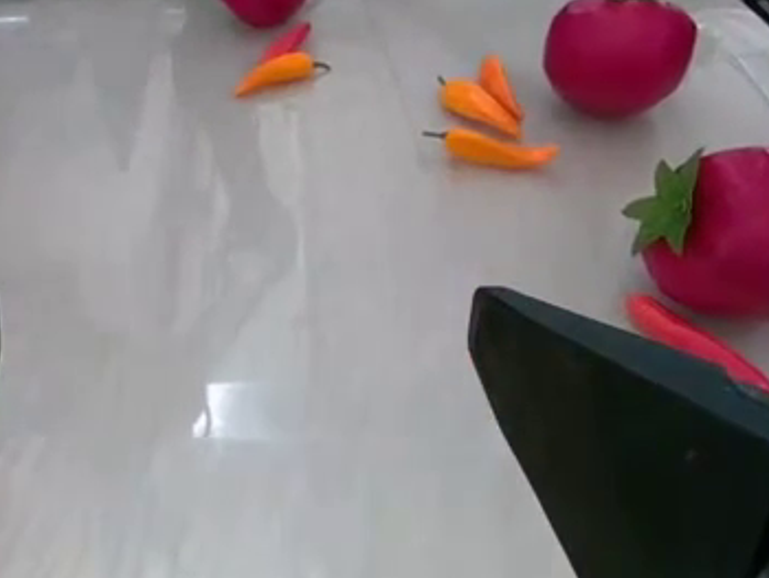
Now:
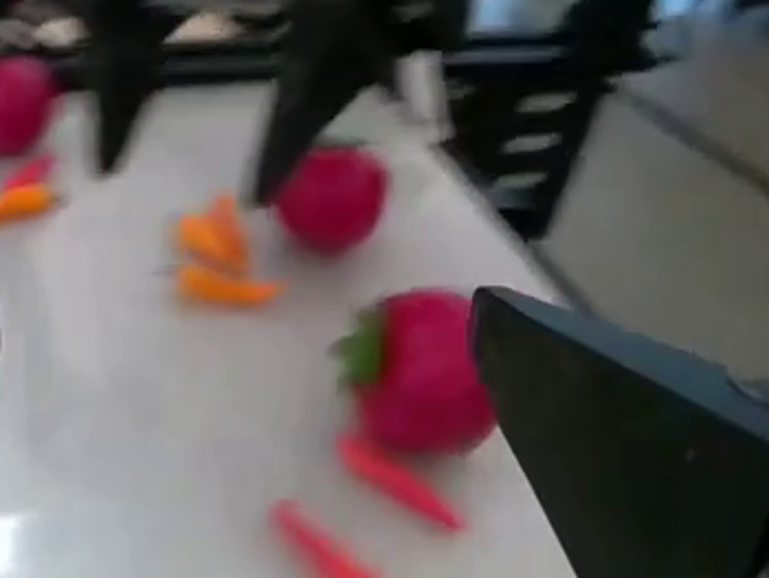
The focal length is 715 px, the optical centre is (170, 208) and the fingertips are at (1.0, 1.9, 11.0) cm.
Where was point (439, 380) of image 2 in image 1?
[767, 240]
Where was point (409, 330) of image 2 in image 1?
[730, 188]
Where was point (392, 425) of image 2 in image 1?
[699, 288]
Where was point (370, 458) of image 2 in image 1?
[670, 320]
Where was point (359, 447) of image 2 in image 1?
[656, 309]
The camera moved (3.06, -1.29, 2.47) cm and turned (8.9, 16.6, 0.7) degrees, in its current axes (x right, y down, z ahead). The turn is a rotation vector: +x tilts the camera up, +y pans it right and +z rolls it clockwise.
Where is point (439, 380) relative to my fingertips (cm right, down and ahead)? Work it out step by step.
Match in image 1: (767, 240)
Lens distortion: too large to triangulate
Depth ≈ 27.8 cm
Right of the camera = (x - centre x) × depth / focal length = (439 - 170) × 27.8 / 715 = 10.5 cm
Down from the camera = (y - centre y) × depth / focal length = (380 - 208) × 27.8 / 715 = 6.7 cm
From the fingertips = (right, down, depth) - fingertips = (10.5, 6.7, 27.8) - (1.0, 1.9, 11.0) = (9.5, 4.8, 16.8) cm
Would the fingertips close on that exact spot? no
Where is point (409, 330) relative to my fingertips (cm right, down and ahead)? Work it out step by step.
Match in image 1: (730, 188)
Lens distortion: too large to triangulate
Depth ≈ 28.9 cm
Right of the camera = (x - centre x) × depth / focal length = (409 - 170) × 28.9 / 715 = 9.7 cm
Down from the camera = (y - centre y) × depth / focal length = (330 - 208) × 28.9 / 715 = 4.9 cm
From the fingertips = (right, down, depth) - fingertips = (9.7, 4.9, 28.9) - (1.0, 1.9, 11.0) = (8.7, 3.0, 17.9) cm
Would the fingertips close on that exact spot? no
